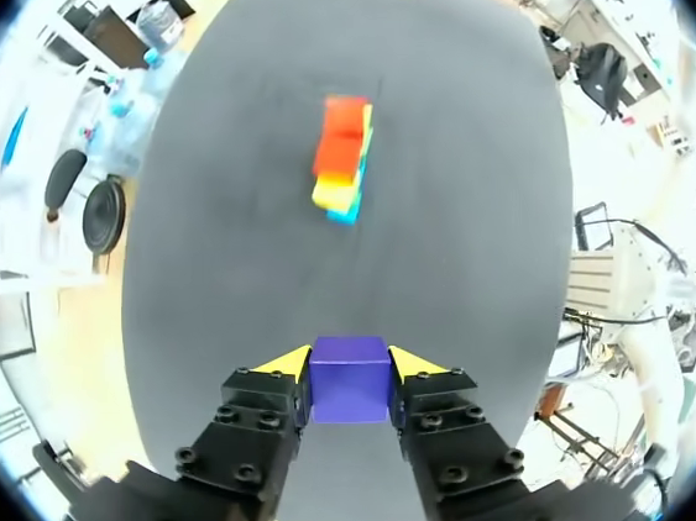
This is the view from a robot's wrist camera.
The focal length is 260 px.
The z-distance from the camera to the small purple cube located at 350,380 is 9.6 centimetres.
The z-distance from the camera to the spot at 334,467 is 29.5 centimetres.
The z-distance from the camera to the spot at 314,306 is 29.5 centimetres.
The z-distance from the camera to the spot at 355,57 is 29.3 centimetres.
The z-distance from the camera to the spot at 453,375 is 8.0 centimetres.
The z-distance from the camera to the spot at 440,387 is 7.4 centimetres.
